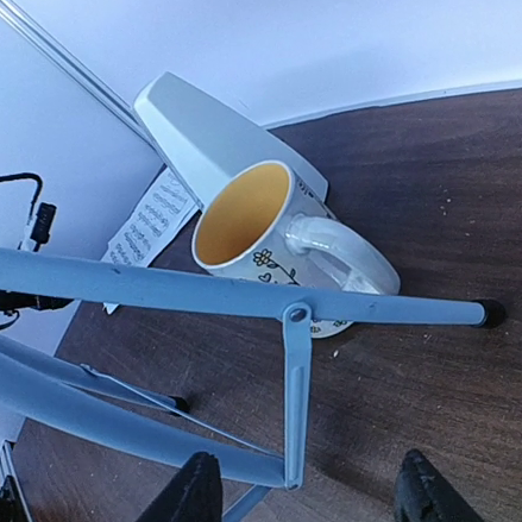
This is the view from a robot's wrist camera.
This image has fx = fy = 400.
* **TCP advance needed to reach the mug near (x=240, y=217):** 22 cm.
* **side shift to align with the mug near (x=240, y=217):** Left by 5 cm.
